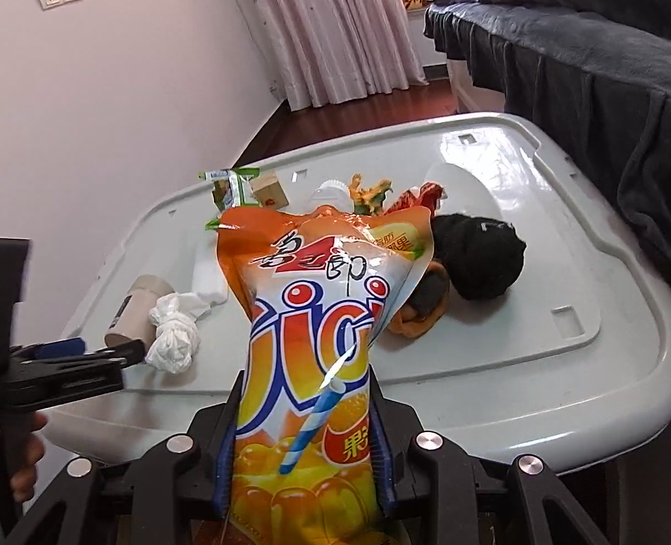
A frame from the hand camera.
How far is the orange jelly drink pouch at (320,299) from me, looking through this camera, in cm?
10.3
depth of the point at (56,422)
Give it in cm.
24.4
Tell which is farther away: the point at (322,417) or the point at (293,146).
point at (293,146)
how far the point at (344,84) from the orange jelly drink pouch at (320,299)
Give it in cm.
196.8
